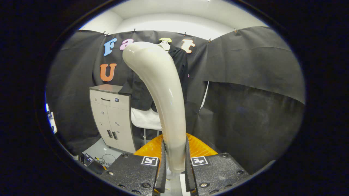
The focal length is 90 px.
Please verify whether the lens is less than 130 cm from the beige cabinet near (113, 116).

yes

Find the distance between the black garment near (141, 93) and the camera. No need to be exact. Answer in a sentence.

The depth is 61 cm.

I'm checking: pixel (113, 102) further than 30 cm from the camera?

yes

Compute the norm of the vector from the beige cabinet near (113, 116) to the black garment near (141, 93). No need to be exact. Tell me briefly.

Looks like 41 cm.

